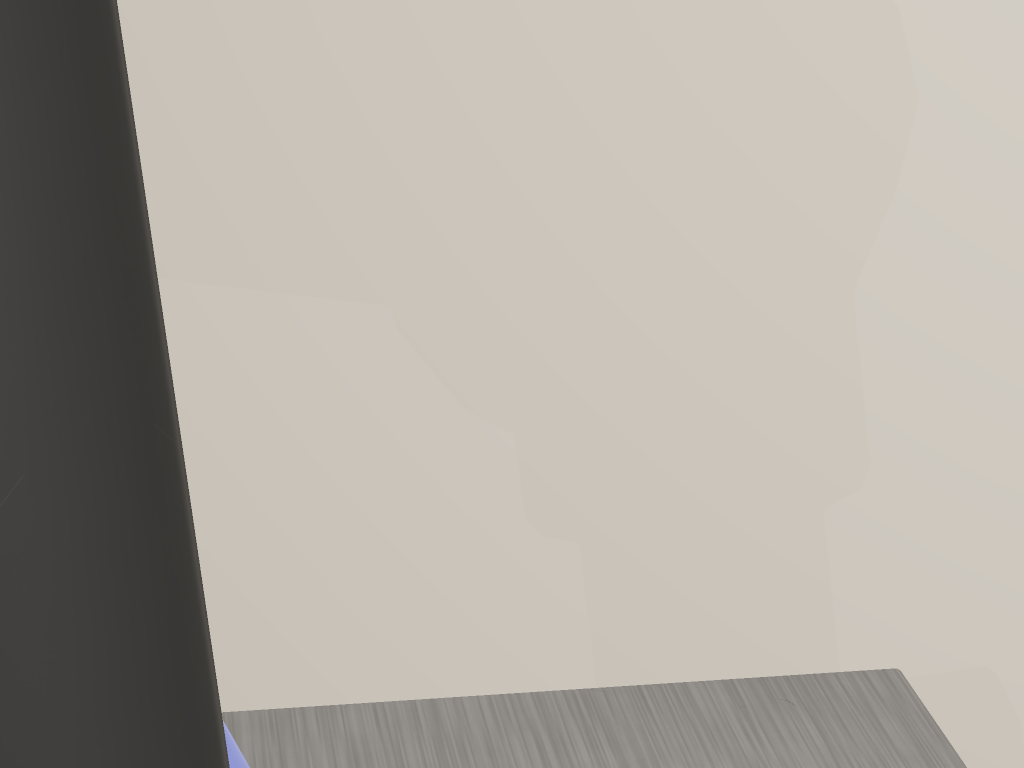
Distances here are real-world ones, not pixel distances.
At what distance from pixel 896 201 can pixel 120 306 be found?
2167 millimetres

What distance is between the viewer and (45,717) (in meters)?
0.464

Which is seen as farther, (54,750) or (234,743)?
(234,743)

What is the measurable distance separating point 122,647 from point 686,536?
2.284 meters

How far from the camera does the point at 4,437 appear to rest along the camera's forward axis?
451mm

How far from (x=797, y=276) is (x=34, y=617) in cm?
220.4

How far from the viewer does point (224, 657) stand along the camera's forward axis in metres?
2.933

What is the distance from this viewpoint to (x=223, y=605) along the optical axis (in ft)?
9.567

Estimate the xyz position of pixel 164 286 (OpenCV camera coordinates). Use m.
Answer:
(-0.346, -0.097, 2.833)

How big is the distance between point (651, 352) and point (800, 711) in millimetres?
1769

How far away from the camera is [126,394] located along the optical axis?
1.525 feet

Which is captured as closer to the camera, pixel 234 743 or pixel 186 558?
pixel 186 558

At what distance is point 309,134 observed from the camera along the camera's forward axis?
274.0cm

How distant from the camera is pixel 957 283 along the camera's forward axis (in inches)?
101.91

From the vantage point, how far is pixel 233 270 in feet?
9.203

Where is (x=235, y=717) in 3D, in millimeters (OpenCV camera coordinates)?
(-91, 110, 935)

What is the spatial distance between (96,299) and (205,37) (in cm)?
232.1

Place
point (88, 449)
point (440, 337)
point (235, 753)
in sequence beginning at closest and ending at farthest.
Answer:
1. point (88, 449)
2. point (235, 753)
3. point (440, 337)

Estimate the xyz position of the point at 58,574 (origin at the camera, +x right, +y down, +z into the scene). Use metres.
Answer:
(-0.073, 0.031, 0.459)

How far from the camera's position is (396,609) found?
2.857 metres

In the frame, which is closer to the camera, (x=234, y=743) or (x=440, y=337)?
(x=234, y=743)

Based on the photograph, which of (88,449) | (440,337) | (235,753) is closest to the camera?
(88,449)

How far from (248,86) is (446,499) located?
0.448 metres
